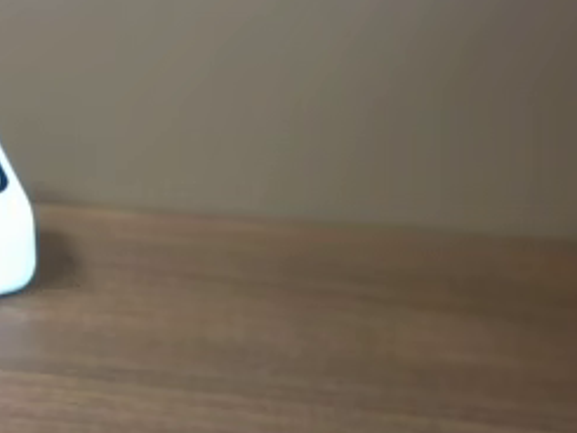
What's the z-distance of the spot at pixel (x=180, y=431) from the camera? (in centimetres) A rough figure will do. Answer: 38 cm.
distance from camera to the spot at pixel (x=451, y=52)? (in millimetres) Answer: 599 mm.
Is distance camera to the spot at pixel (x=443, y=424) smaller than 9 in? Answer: No.
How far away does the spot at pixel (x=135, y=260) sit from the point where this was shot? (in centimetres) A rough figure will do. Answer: 54 cm.
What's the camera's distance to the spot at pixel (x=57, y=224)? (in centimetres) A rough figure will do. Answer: 58 cm.
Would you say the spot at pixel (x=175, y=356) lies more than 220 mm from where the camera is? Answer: Yes.
